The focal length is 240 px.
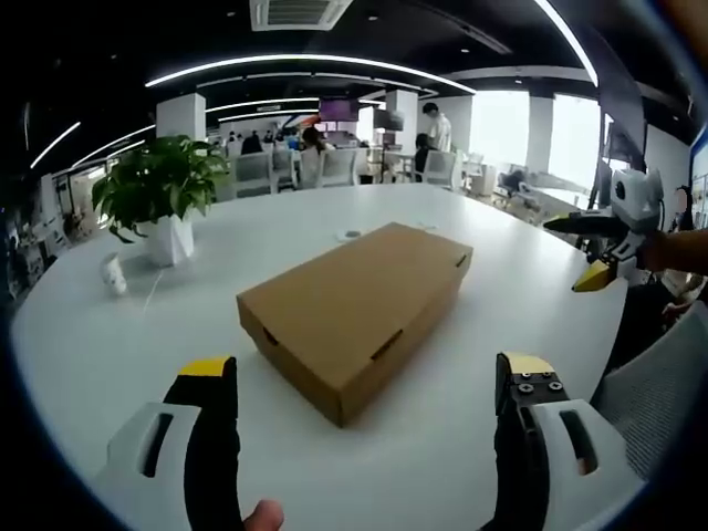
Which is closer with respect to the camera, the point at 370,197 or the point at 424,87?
the point at 370,197

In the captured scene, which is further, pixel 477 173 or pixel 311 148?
pixel 477 173

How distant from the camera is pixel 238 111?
462.8 centimetres

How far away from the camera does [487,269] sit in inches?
18.10

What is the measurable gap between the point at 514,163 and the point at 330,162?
3.949m

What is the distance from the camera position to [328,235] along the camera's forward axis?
23.31 inches

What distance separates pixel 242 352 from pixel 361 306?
0.176m

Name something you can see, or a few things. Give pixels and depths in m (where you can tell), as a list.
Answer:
- closed shoe box (354, 299): 0.242 m
- table (100, 332)

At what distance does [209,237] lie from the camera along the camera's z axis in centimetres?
57.9

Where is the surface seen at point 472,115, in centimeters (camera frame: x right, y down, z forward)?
(256.2, -335.0, 435.8)

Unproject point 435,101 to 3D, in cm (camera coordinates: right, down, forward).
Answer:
(192.2, -423.1, 511.1)

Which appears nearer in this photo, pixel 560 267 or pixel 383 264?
pixel 383 264

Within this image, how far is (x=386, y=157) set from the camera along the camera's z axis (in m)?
3.995

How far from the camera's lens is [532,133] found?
3.323m

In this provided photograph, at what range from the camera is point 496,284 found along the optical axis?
0.408 m

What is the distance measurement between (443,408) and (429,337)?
0.364 feet

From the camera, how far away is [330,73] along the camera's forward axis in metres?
3.969

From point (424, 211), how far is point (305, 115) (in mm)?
6033
